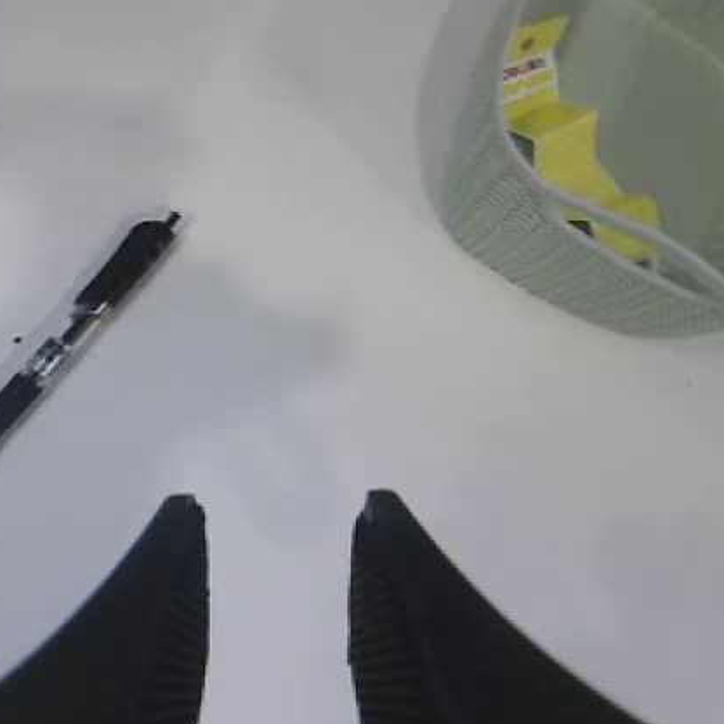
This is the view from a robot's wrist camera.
From the fingertips, how far forward (along the gripper axis) is the basket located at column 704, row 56 in mm?
359
What's the horizontal offset of the basket from the tool tip in this view in mm?
right by 228
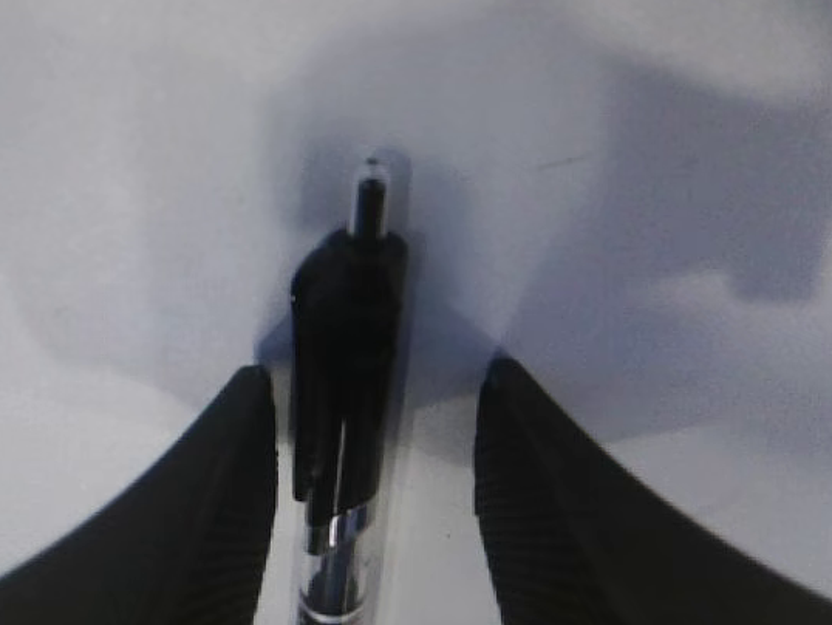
What's the horizontal offset of the pen located at column 347, row 291 from the tool tip in this view in mm?
left by 3
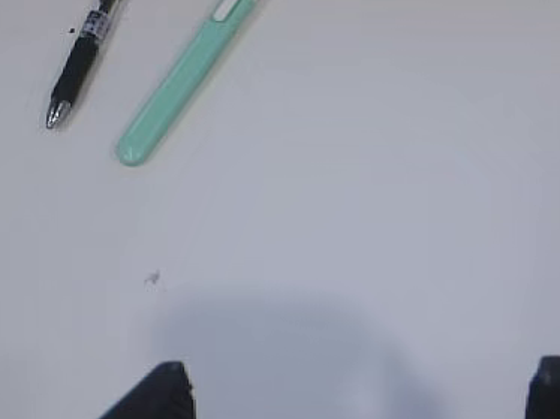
What's the horizontal offset of the mint-green pen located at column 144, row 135 from the tool tip in this view in mm?
left by 100
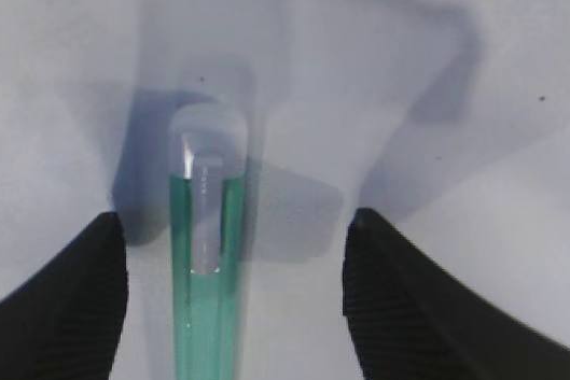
What's the horizontal offset of the pen located at column 207, row 130 from the tool tip in this view in mm?
left by 5
